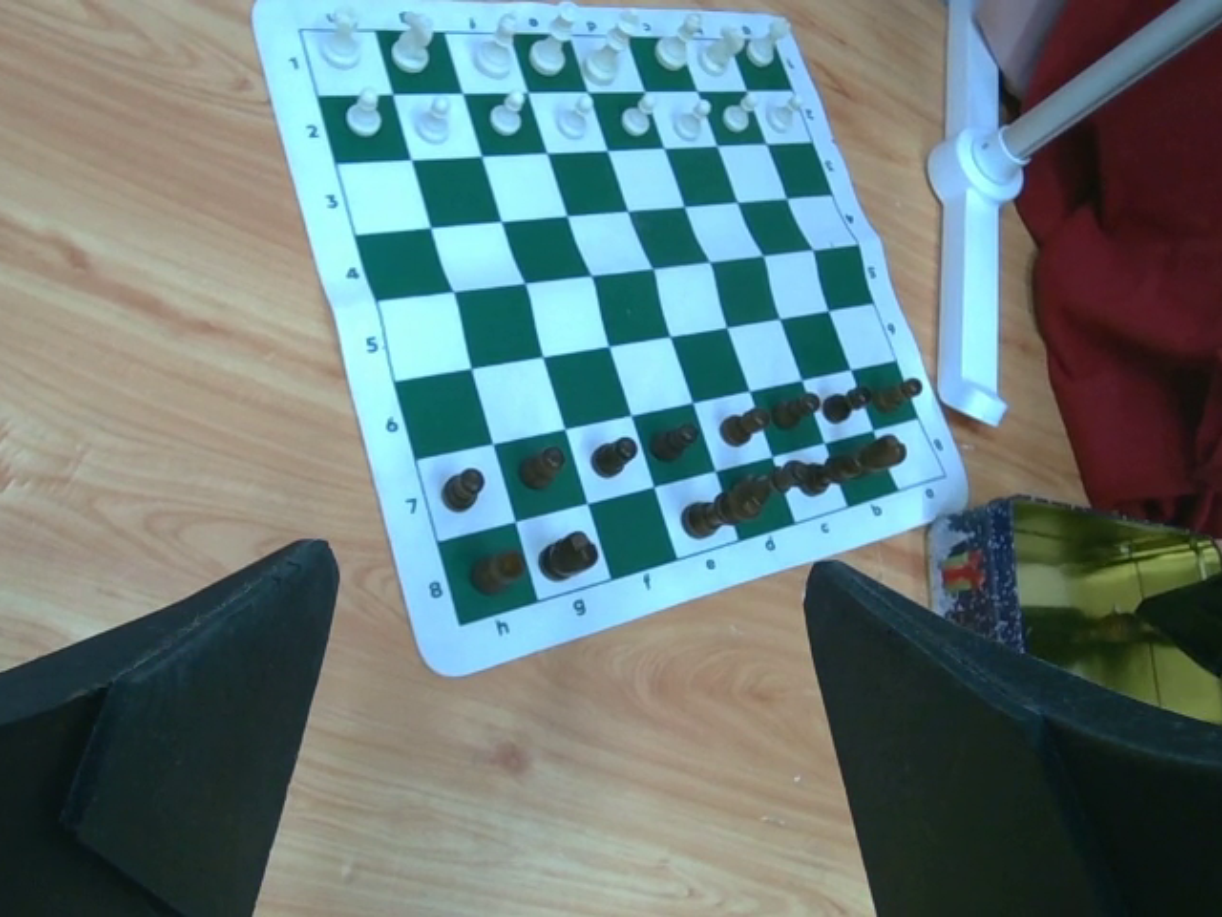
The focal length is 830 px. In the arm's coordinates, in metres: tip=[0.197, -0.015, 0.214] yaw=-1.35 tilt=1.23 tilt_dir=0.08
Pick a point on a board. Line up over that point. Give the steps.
Board: pixel (608, 285)
Going straight down, the gripper lands at: (382, 668)
Offset right in the image ≈ 0.096 m
Offset up in the image ≈ 0.194 m
Image right, in the arm's axes = (cos(yaw), sin(yaw)) = (cos(-1.35), sin(-1.35)) = (0.219, -0.976)
Image up, in the arm's axes = (-sin(yaw), cos(yaw)) = (0.976, 0.219)
Move = offset right × image right + offset up × image up = 0.096 × (0.219, -0.976) + 0.194 × (0.976, 0.219) = (0.210, -0.051) m
Target = tip + move = (0.197, -0.015) + (0.210, -0.051) = (0.407, -0.066) m
Distance to move = √(0.210² + (-0.051)²) = 0.216 m
Lined up to begin with (within 0.02 m)? 0.216 ≥ 0.02, so no
